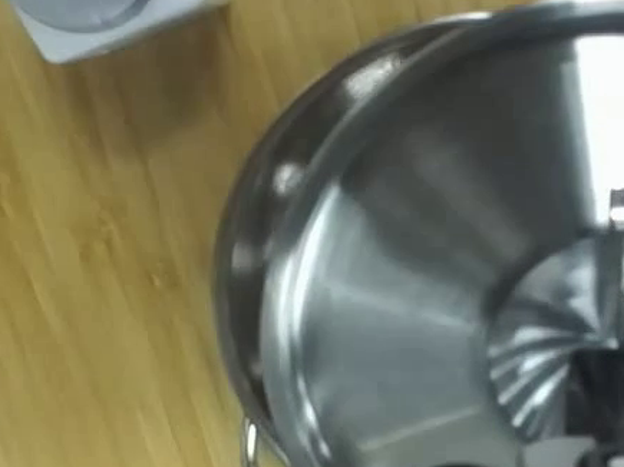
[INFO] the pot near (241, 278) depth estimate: 22.7cm.
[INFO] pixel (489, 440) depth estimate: 17.8cm.
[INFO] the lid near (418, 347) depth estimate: 17.9cm.
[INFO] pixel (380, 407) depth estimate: 18.2cm.
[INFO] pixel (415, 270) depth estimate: 17.7cm.
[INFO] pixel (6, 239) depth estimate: 28.9cm.
